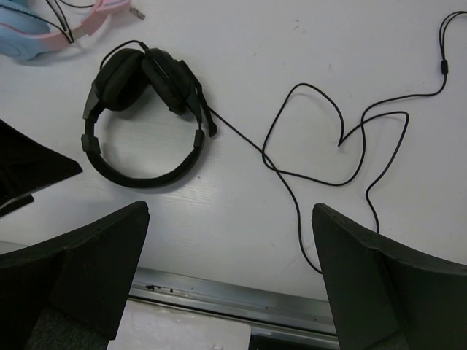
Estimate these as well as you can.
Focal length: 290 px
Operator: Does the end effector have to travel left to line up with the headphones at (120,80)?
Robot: Yes
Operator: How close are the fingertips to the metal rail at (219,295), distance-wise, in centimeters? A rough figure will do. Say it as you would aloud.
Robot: Twenty-eight centimetres
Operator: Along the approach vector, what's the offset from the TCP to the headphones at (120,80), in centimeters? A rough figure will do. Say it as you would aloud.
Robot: Twenty-five centimetres
